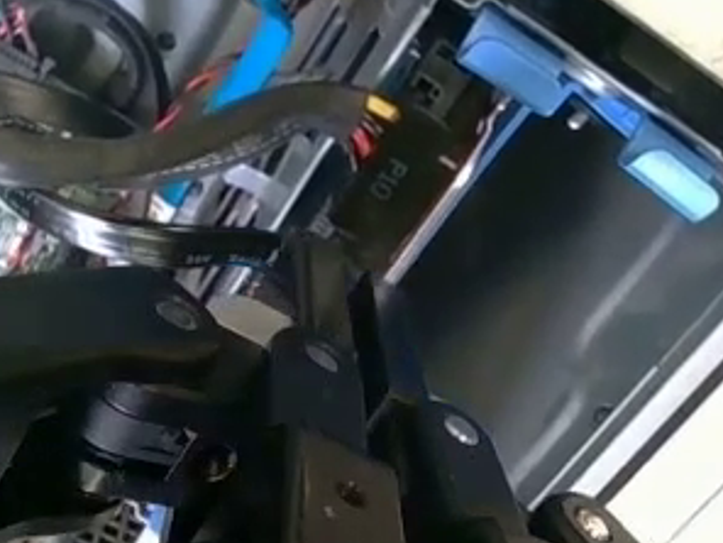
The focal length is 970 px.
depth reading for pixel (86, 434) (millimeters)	107
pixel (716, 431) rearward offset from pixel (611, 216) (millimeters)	141
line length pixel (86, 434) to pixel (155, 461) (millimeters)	9
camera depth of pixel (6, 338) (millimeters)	95
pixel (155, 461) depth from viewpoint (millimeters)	111
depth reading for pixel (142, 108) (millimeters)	298
